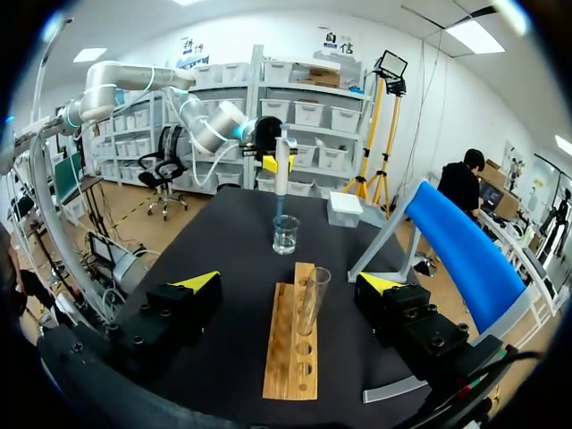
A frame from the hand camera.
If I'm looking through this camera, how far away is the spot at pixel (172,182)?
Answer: 217.0 cm
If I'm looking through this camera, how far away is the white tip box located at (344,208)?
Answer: 58.7 cm
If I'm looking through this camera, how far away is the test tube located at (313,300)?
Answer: 17.4 cm
